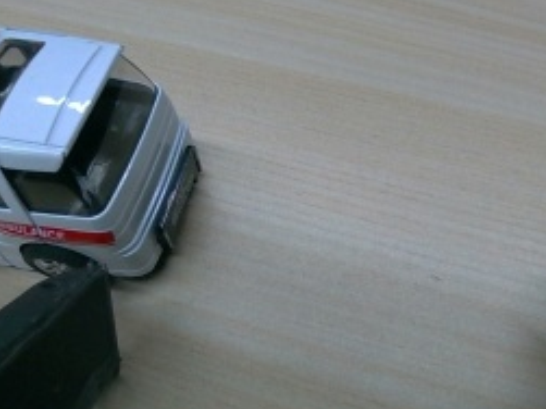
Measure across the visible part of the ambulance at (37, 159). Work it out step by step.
Actual span: about 4.9 cm
Endpoints: (19, 268), (58, 36)
Span in the image = sqrt((58 - 19)^2 + (268 - 36)^2) = 235 px
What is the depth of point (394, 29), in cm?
14.4
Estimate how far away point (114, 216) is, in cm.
8.6
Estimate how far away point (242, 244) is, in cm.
11.0
